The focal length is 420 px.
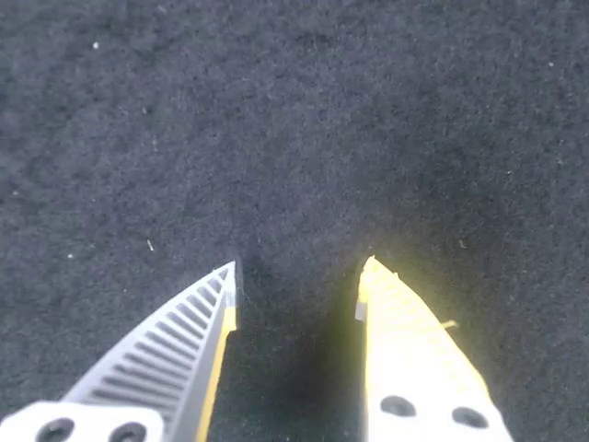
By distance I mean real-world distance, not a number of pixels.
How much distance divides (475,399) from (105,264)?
0.10m

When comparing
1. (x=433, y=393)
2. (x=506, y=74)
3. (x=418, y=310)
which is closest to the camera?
(x=433, y=393)

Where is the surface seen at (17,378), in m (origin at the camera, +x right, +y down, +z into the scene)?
(-0.076, 0.046, 0.119)

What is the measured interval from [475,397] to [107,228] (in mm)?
95

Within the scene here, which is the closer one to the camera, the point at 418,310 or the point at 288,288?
the point at 418,310

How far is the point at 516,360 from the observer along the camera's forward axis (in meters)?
0.14

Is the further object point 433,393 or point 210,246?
point 210,246

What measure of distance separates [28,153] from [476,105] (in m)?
0.12

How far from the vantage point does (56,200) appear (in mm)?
111

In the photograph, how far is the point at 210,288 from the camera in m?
0.10

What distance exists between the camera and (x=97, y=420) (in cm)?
6.5

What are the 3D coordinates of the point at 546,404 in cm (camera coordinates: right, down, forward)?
(9.3, 6.7, 14.8)

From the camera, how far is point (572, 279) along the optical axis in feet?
0.46

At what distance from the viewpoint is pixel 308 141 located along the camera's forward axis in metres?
0.12

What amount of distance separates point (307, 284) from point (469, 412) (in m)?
0.06

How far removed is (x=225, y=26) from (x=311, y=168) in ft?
0.14

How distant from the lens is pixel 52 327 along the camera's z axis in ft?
0.39

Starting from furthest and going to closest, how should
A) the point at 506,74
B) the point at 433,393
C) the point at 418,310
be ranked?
the point at 506,74, the point at 418,310, the point at 433,393

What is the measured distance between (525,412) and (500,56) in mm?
120

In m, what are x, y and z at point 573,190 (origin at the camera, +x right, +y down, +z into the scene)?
(0.092, -0.008, 0.133)

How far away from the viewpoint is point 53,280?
0.377 feet

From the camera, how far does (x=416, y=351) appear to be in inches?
3.41
